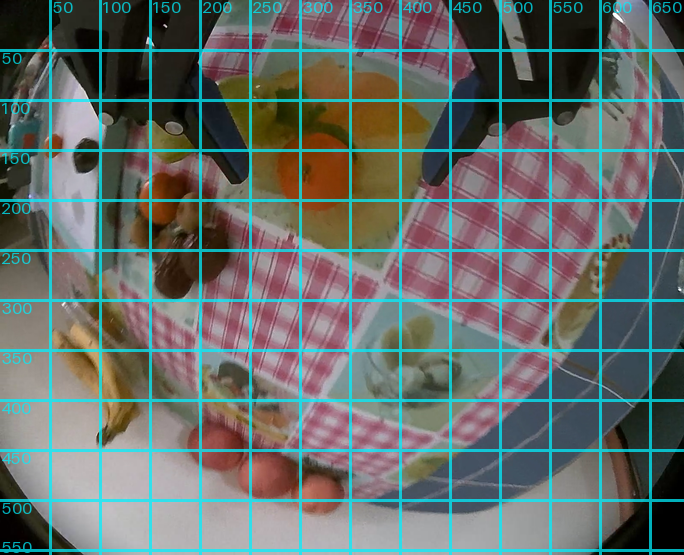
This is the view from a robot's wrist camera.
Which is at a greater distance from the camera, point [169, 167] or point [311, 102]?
point [169, 167]
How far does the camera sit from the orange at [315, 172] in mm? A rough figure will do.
112
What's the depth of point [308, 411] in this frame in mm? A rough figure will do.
207
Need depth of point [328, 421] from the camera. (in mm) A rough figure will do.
206
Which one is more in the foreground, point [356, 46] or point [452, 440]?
point [356, 46]
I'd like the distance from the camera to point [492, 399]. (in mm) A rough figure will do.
165
